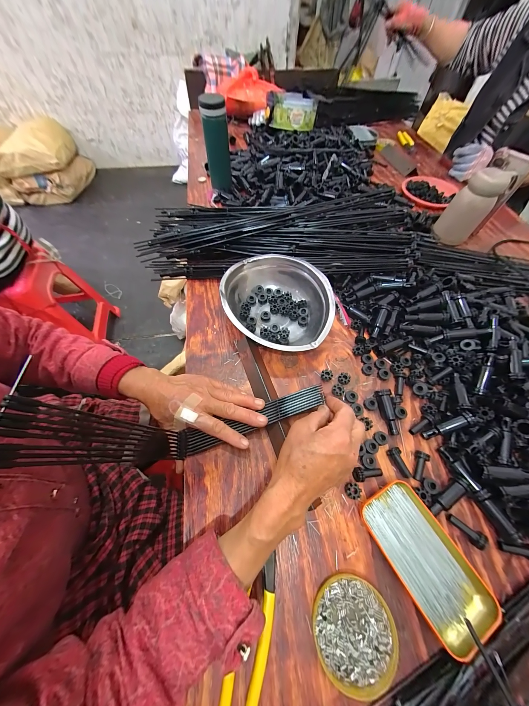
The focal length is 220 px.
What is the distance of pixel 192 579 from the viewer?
206 millimetres

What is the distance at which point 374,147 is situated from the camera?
85.7cm

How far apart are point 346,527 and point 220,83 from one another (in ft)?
4.846

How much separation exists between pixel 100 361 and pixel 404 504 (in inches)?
18.22

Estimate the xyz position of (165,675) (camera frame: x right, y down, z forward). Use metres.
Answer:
(-0.077, 0.252, 0.174)

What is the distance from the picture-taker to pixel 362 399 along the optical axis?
1.179 ft

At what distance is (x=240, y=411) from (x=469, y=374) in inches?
14.55

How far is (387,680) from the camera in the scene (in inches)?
8.57

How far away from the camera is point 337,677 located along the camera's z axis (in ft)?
0.712

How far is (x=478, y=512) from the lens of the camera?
289mm

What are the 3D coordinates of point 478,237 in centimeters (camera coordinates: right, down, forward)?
(56.4, -30.3, 58.8)

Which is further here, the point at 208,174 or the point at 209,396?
the point at 208,174

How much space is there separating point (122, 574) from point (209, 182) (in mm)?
950

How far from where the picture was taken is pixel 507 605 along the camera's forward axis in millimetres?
250

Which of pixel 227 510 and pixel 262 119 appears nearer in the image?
pixel 227 510

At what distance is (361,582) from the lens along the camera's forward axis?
25.2 cm

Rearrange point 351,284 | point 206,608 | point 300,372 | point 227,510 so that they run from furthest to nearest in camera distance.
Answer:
point 351,284
point 300,372
point 227,510
point 206,608

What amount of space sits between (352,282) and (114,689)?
582mm

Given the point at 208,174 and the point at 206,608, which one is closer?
the point at 206,608

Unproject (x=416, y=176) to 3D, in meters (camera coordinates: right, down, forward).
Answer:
(0.502, -0.583, 0.734)

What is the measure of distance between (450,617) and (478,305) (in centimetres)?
45.8

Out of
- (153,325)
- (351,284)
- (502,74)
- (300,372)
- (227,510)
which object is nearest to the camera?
(227,510)

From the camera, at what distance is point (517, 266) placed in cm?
52.9
